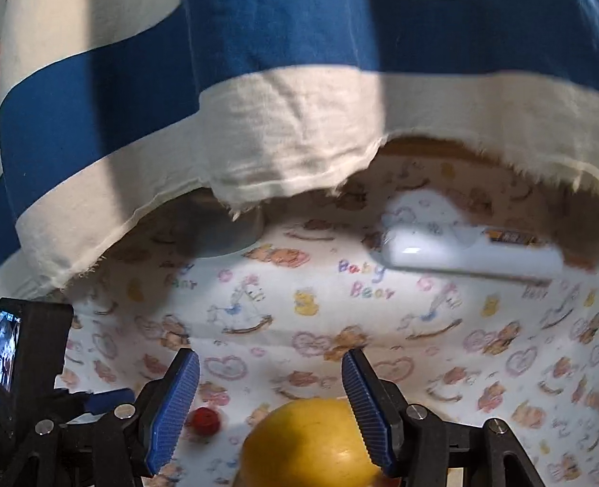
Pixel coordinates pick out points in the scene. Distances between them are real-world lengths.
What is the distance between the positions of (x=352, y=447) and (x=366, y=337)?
0.080 metres

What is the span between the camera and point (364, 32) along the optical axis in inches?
5.00

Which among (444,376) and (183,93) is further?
(444,376)

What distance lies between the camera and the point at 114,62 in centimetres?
11.1

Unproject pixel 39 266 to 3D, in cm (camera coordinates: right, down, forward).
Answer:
(-12.7, 0.7, 10.2)

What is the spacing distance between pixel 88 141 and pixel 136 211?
50 mm

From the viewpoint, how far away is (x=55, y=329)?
108 mm

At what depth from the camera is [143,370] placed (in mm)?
229

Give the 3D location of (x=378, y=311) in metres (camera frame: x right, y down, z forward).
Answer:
(0.052, 0.043, 0.181)

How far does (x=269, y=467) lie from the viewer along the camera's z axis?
12.0 centimetres

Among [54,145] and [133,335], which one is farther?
[133,335]

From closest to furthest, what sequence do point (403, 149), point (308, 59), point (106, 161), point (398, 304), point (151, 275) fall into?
point (308, 59) → point (106, 161) → point (398, 304) → point (151, 275) → point (403, 149)

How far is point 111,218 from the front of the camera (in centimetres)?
13.7

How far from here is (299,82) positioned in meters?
0.093

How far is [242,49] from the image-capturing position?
0.275 feet

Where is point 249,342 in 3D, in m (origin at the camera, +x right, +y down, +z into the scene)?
(-0.036, 0.071, 0.201)

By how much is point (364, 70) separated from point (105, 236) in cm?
16.3

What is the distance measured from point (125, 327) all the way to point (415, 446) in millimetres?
241

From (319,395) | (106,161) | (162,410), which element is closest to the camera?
(162,410)

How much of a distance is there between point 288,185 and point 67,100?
12.4cm

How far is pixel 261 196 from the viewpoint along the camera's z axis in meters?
0.105

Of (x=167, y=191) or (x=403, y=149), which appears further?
(x=403, y=149)

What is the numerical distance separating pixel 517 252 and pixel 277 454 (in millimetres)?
189
